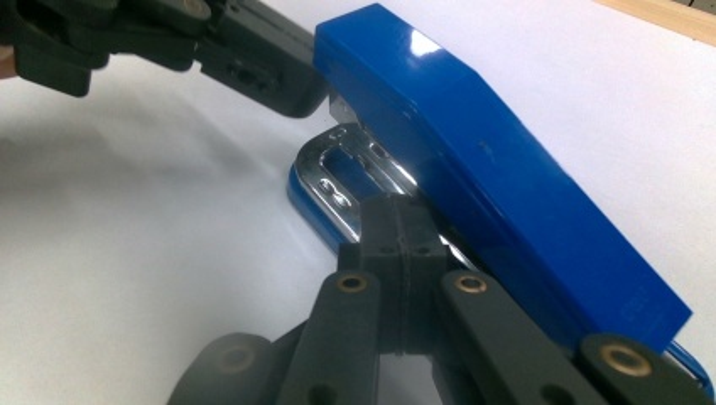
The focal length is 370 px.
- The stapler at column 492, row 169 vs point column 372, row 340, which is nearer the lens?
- Pretty sure it's point column 372, row 340.
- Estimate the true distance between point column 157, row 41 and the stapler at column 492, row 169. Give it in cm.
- They're about 8.8cm apart.
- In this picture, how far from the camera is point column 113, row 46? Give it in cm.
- Approximately 8.7cm.
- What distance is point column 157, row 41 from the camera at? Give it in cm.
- Maybe 9.3cm.
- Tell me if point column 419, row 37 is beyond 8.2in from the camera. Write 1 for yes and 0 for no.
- 0
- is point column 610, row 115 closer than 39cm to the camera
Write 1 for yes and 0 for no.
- 1
